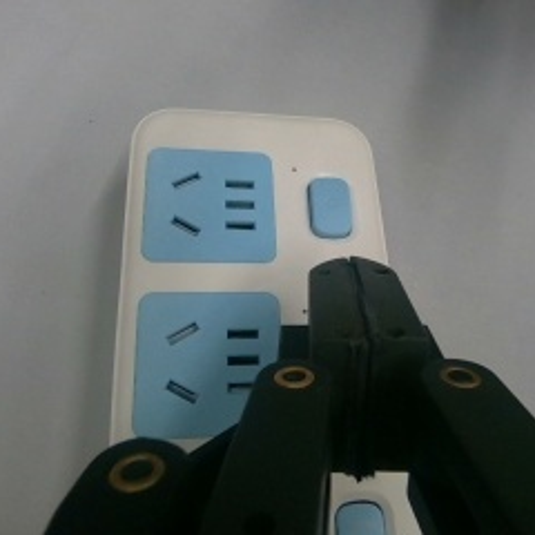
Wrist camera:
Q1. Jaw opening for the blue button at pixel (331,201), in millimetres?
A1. approximately 11 mm

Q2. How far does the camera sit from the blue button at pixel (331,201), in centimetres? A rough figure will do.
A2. approximately 14 cm

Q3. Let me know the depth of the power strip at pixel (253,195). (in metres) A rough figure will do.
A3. approximately 0.13 m

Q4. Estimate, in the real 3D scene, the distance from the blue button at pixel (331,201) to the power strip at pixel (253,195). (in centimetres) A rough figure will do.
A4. approximately 2 cm

